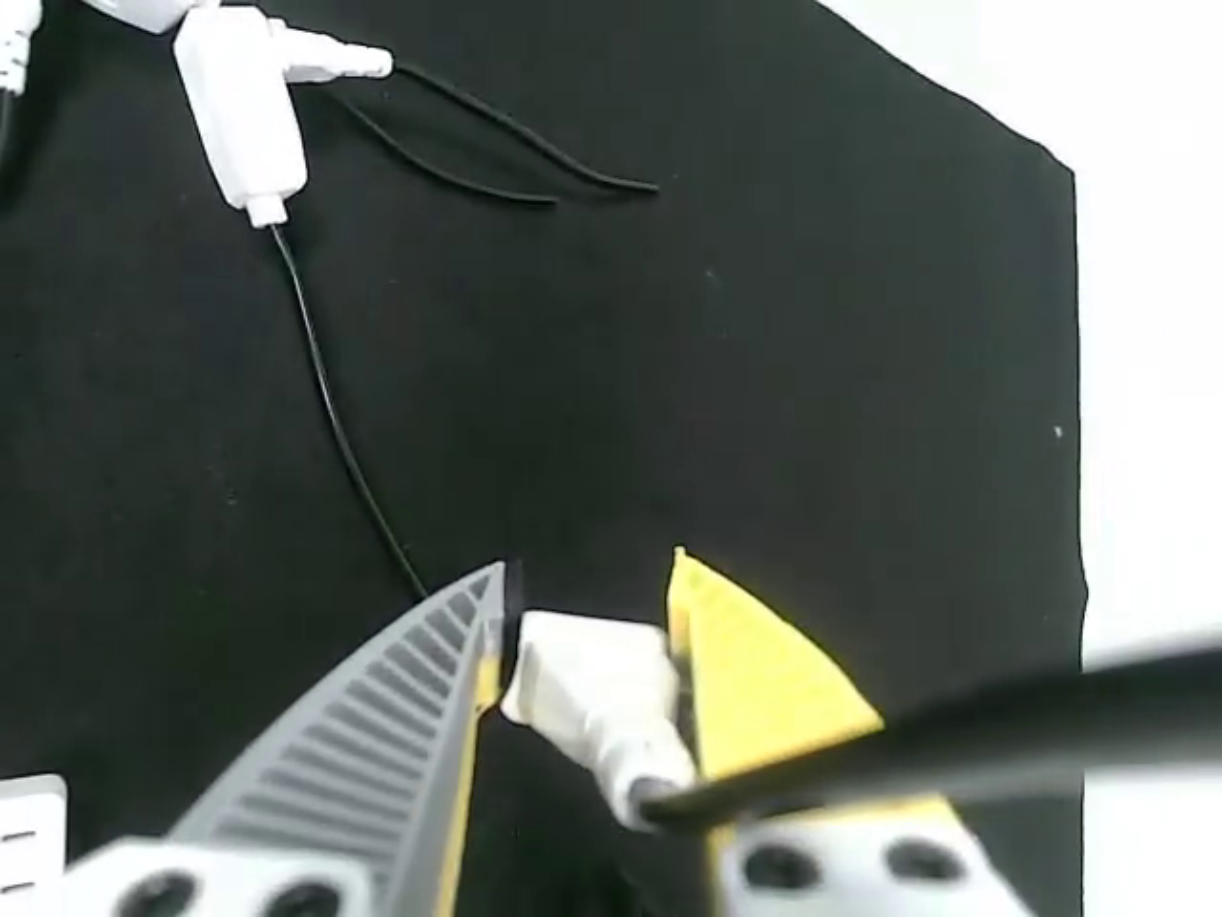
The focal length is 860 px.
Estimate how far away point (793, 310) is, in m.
0.414
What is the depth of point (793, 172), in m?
0.422
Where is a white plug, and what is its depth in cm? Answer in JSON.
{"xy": [596, 682], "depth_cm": 10.6}
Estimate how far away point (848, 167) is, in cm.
44.9
